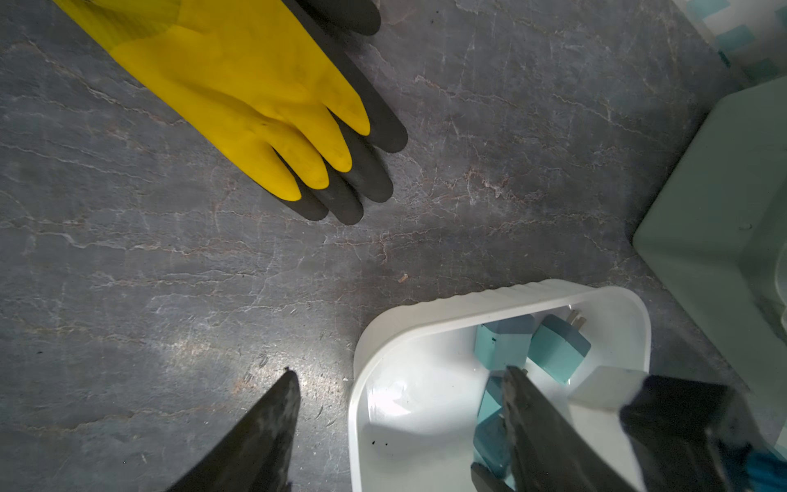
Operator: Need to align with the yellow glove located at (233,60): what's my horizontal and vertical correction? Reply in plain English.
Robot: Needs 9 centimeters to the left and 10 centimeters up to point at the yellow glove located at (233,60).
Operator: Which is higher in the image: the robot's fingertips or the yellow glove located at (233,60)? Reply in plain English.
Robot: The yellow glove located at (233,60) is higher in the image.
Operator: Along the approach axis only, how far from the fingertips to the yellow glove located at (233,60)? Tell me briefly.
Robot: 12 centimeters ahead.
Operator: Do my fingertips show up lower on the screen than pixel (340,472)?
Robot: No.
